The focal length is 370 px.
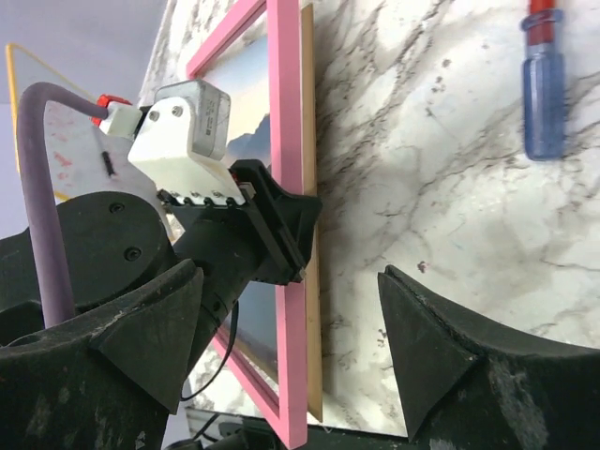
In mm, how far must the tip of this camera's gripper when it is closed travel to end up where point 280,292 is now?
180

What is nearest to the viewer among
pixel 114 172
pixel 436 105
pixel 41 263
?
pixel 41 263

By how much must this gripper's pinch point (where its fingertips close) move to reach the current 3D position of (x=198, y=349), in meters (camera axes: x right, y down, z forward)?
(-0.053, 0.049, 0.058)

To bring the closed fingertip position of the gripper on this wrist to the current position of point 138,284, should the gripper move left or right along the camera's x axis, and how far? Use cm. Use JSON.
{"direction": "left", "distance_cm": 5.6}

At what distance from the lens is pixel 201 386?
2.374 feet

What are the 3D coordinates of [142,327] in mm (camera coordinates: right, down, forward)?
(-43, 26, 97)

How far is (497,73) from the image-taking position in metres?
0.238

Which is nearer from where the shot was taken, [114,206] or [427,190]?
[114,206]

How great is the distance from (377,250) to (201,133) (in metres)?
0.196

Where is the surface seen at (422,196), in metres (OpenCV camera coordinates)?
(0.095, -0.025, 0.291)

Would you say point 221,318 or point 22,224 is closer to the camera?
point 221,318

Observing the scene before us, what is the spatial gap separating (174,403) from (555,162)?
0.237 meters

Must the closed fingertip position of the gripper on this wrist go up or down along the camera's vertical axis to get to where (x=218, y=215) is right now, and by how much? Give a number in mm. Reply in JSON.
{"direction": "up", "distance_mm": 28}

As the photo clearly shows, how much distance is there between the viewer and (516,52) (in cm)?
22.8

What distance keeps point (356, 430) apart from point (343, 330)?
0.107 m

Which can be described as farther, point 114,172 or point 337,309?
point 114,172

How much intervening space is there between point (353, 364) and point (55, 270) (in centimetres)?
31.5

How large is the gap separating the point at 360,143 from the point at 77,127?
0.532 metres

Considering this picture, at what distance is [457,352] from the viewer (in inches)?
2.83

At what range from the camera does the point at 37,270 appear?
0.112 metres

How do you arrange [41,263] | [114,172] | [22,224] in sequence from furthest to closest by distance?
[22,224] > [114,172] > [41,263]

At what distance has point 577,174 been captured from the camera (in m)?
0.210

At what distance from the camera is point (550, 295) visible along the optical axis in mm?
226

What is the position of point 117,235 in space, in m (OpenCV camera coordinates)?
(-0.074, 0.003, 0.145)

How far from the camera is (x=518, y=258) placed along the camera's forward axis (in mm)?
239

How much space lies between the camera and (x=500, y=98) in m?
0.239

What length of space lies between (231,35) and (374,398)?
0.406 meters
